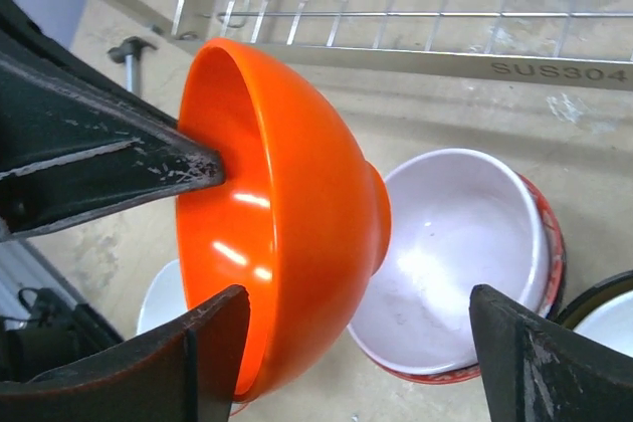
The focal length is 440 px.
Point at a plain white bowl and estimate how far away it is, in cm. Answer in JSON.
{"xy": [467, 241], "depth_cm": 24.6}
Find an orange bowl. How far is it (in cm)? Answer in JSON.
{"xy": [283, 231], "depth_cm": 10.0}
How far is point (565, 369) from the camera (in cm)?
8.2
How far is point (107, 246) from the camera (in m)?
0.495
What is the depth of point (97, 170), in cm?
16.5
